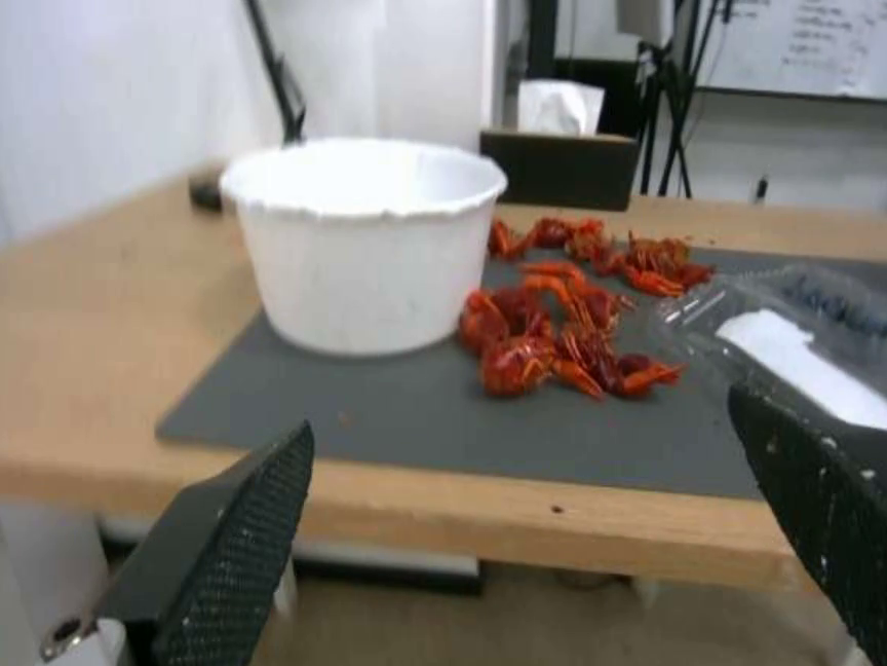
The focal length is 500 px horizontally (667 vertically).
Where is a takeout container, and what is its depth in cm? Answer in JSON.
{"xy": [364, 229], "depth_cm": 33.7}
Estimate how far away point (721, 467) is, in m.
0.303
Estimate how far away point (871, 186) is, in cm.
264.8
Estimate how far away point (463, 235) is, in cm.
37.6
